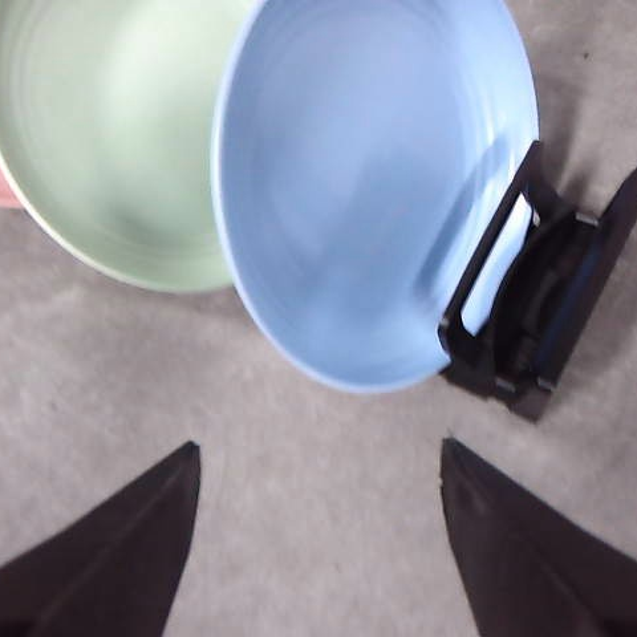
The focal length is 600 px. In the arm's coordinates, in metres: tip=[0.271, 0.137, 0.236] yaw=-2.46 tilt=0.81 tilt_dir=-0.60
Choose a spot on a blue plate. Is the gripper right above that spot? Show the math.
Blue plate: at (378, 125)
Spot straight below the gripper: (431, 528)
Offset right in the picture ≈ -0.003 m
Offset up in the picture ≈ 0.179 m
Picture right, in the arm's axes = (cos(yaw), sin(yaw)) = (cos(-2.46), sin(-2.46)) = (-0.777, -0.630)
Picture up, in the arm's axes = (-sin(yaw), cos(yaw)) = (0.630, -0.777)
Move = offset right × picture right + offset up × picture up = -0.003 × (-0.777, -0.630) + 0.179 × (0.630, -0.777) = (0.115, -0.137) m
Goal = tip + move = (0.271, 0.137) + (0.115, -0.137) = (0.386, 0.000) m
Length of the move = √(0.115² + (-0.137)²) = 0.179 m
Lined up (within 0.02 m)? 0.179 ≥ 0.02, so no
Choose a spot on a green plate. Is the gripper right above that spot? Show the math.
Green plate: at (98, 89)
Spot straight below the gripper: (431, 528)
Offset right in the picture ≈ -0.149 m
Offset up in the picture ≈ 0.215 m
Picture right, in the arm's axes = (cos(yaw), sin(yaw)) = (cos(-2.46), sin(-2.46)) = (-0.777, -0.630)
Picture up, in the arm's axes = (-sin(yaw), cos(yaw)) = (0.630, -0.777)
Move = offset right × picture right + offset up × picture up = -0.149 × (-0.777, -0.630) + 0.215 × (0.630, -0.777) = (0.251, -0.073) m
Goal = tip + move = (0.271, 0.137) + (0.251, -0.073) = (0.522, 0.064) m
Length of the move = √(0.251² + (-0.073)²) = 0.261 m
Lined up (within 0.02 m)? 0.261 ≥ 0.02, so no
